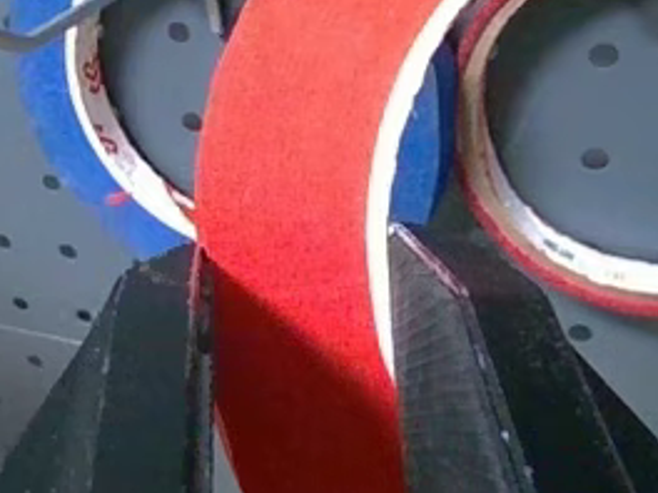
### Pixel (x=641, y=322) from pixel (x=539, y=352), distance? Use centimetres.
16.8 centimeters.

### Relative to the camera, is pixel (x=539, y=352) nearer than pixel (x=641, y=322)? Write 1 for yes and 0 for no.
1

### I need the actual distance from pixel (x=280, y=23) to pixel (x=58, y=245), not the on-screen one. Use centimetres.
20.0 centimeters.

